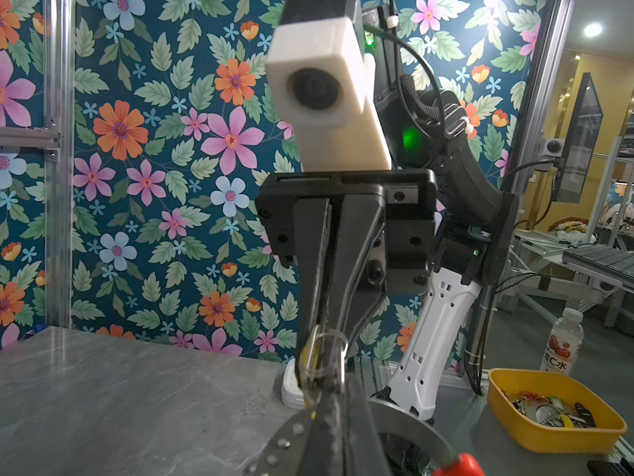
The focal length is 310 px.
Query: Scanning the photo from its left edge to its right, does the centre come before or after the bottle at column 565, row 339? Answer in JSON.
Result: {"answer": "before"}
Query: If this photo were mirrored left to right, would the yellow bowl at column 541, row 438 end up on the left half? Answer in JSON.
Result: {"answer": "yes"}
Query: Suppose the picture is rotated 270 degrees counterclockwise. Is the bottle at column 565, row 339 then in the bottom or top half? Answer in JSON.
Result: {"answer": "bottom"}
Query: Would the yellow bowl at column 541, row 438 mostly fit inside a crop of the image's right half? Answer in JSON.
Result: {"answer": "yes"}
